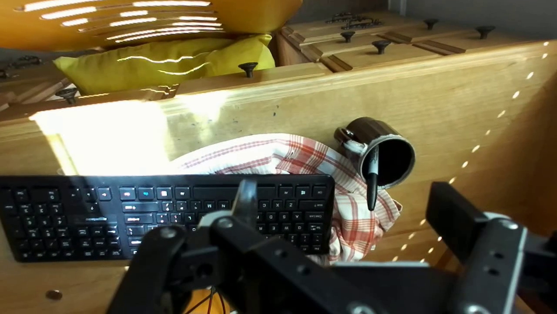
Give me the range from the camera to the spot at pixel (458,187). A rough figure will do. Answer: 55 cm
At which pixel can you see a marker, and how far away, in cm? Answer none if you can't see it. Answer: (372,187), 39 cm
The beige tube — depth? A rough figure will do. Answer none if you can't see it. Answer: none
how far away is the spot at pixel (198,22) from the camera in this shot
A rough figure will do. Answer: 51 cm
